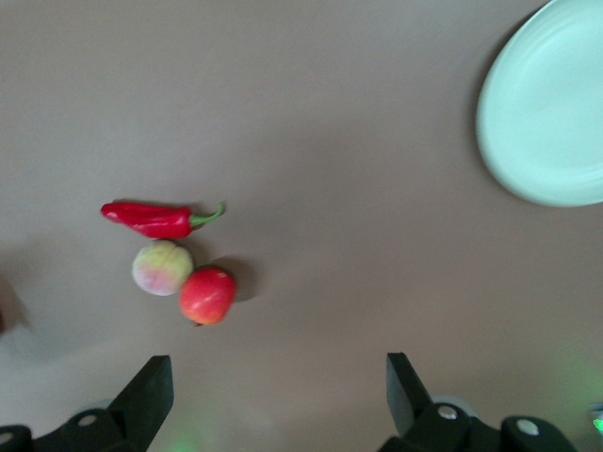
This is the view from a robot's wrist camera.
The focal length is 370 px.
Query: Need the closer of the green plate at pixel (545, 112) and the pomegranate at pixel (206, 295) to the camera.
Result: green plate
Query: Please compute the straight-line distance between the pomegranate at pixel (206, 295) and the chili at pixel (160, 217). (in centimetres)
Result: 12.0
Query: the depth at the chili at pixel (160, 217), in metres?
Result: 0.482
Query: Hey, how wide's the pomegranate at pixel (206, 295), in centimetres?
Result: 7.1
